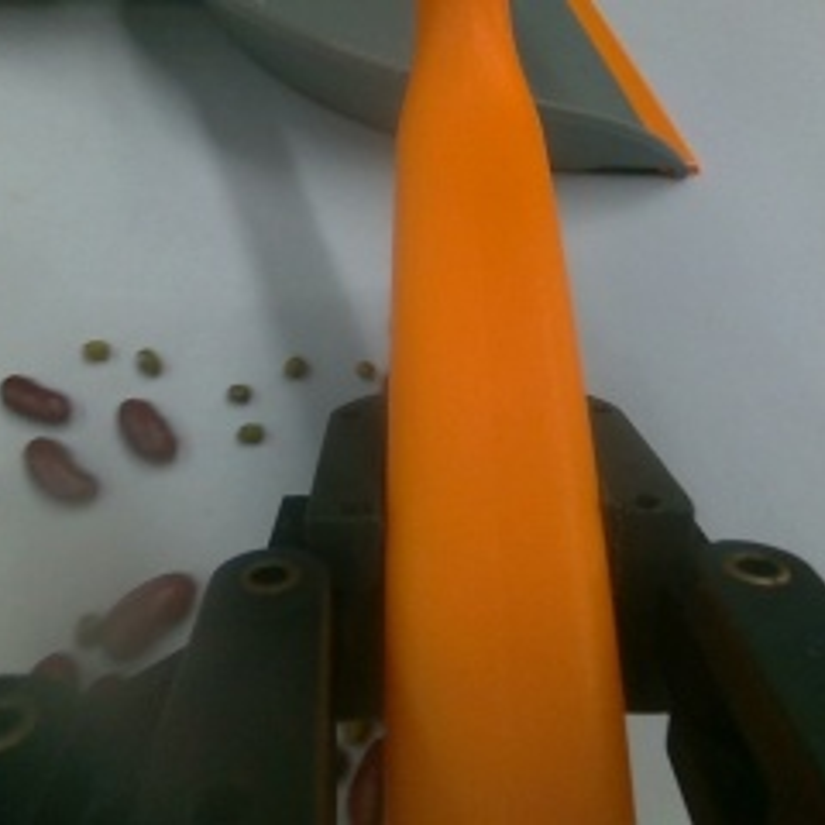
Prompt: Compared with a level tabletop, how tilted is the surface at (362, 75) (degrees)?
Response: 72

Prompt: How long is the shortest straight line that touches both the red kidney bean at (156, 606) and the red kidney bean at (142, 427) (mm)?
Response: 24

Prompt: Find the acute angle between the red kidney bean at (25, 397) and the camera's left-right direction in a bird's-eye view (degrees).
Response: 24

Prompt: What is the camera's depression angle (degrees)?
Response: 56

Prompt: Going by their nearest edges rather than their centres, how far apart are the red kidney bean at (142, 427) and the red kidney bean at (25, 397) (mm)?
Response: 9

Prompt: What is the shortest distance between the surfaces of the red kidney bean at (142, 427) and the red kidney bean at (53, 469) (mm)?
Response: 10

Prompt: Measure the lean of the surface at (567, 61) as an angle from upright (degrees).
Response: 83

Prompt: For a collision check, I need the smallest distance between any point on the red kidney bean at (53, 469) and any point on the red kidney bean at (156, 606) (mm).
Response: 20

